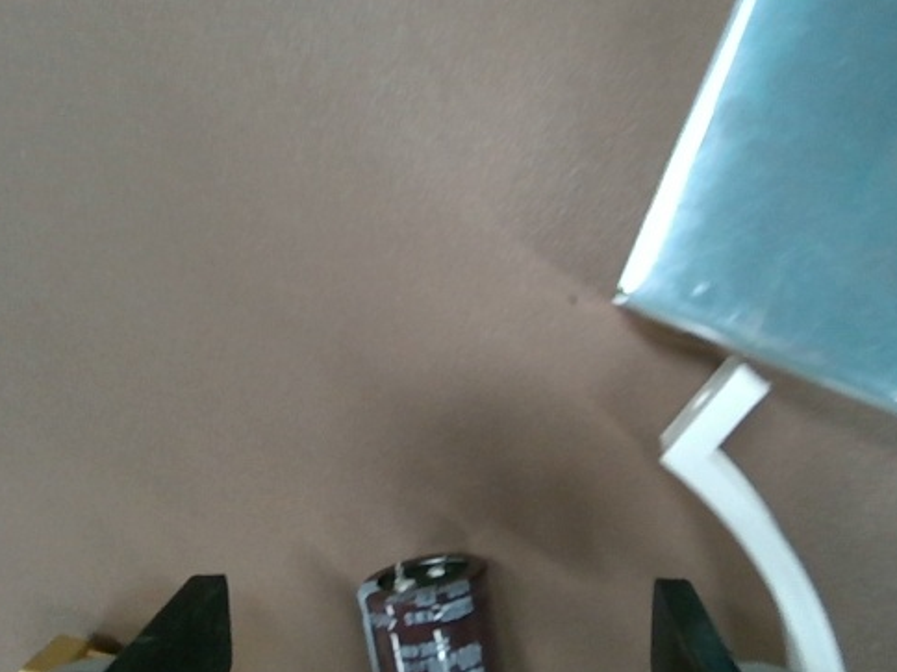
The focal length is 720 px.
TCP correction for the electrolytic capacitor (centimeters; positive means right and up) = (-0.1, -0.9)
